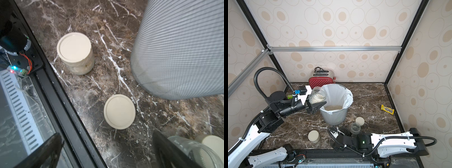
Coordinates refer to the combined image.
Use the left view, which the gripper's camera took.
Q1. How close are the fingertips to the empty jar seen at [188, 148], distance-wise? No need to be exact. Reply in plain English.
A1. 189 millimetres from the fingertips.

Q2. How far does the hand need to go straight ahead to be even with the loose beige lid seen at [119, 111]? No need to be exact. Reply in plain English.
A2. 118 millimetres ahead.

Q3. how far left-right is the lidded jar seen at [75, 49] relative to the hand
No need to be exact. Reply in plain English.
A3. For the lidded jar seen at [75, 49]: 76 millimetres left.

